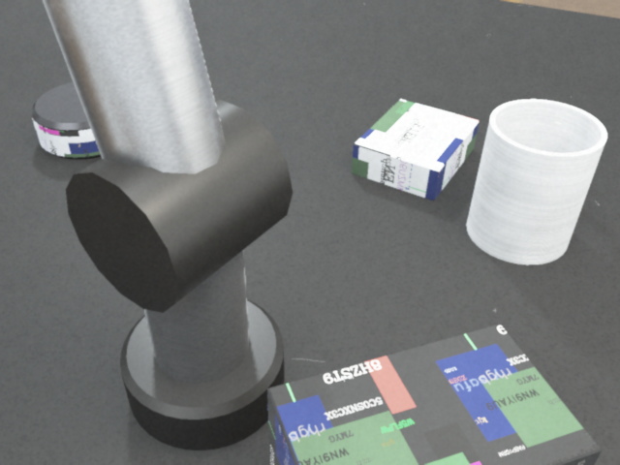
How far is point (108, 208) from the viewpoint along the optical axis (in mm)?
245

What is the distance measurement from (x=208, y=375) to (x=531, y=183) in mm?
230

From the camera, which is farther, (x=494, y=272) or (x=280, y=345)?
(x=494, y=272)

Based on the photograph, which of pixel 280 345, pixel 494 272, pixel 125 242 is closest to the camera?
pixel 125 242

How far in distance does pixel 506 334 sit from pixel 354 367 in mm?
73

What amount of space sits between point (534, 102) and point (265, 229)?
0.246 meters

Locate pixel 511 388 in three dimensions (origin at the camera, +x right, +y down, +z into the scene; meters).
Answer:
(0.084, 0.066, 0.274)

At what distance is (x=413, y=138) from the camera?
513 mm

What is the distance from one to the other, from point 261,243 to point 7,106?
1.062 ft

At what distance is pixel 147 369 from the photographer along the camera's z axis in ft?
1.060

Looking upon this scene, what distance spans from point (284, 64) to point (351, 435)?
19.66 inches

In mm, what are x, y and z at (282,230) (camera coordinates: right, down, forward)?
(-20, -2, 467)

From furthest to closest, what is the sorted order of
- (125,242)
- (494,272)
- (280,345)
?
(494,272), (280,345), (125,242)

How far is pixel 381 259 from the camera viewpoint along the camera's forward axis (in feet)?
1.457

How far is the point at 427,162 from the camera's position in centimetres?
48.7

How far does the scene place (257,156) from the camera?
267 mm

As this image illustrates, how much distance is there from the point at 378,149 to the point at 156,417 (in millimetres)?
275

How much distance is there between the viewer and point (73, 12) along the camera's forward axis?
0.212 meters

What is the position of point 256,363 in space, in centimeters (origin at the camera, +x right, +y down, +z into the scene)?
(-2.8, 6.7, 32.8)

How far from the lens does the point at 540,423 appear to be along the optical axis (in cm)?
26.2

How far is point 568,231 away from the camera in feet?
1.423
